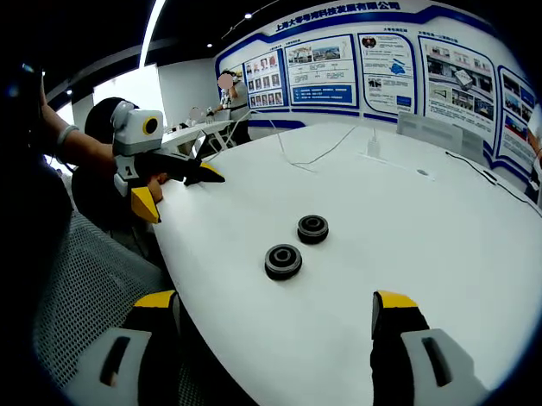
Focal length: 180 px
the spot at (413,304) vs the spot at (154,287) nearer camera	The spot at (413,304).
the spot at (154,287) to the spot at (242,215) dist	7.4 inches.
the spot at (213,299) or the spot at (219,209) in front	The spot at (213,299).
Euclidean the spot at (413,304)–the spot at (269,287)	5.9 inches.
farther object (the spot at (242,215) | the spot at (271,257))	The spot at (242,215).
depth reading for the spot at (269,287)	7.4 inches.
